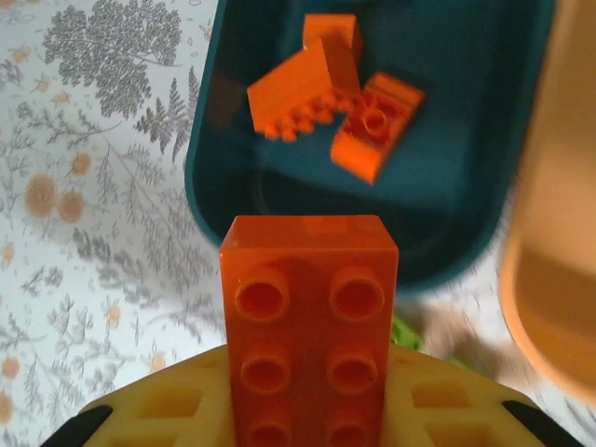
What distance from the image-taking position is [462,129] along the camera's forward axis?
8.58 inches

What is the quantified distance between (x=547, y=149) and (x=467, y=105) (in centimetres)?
5.1

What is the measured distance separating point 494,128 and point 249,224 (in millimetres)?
167

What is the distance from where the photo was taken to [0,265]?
0.347 metres

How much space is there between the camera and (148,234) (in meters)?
0.293

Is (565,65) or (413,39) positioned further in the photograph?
(413,39)

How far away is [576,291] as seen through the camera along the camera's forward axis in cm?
19.7

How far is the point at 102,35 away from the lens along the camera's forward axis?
31.9 centimetres

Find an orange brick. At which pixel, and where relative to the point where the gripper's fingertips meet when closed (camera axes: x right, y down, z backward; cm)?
(312,326), offset (0.1, -1.7, 2.8)

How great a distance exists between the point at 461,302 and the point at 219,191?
16.2 cm

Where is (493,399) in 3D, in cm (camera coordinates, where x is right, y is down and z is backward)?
(3.4, 3.1, -6.3)

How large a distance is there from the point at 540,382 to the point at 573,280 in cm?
6.0

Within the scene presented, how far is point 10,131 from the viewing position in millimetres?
351

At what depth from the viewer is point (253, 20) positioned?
8.89 inches

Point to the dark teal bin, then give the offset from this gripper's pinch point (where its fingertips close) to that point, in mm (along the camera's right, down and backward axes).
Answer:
(466, 186), offset (96, -57, -119)

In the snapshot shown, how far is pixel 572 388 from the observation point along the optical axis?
5.65 inches

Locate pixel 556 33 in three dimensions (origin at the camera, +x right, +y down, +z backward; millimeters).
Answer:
(107, -79, -150)

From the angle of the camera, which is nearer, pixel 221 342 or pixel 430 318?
pixel 430 318
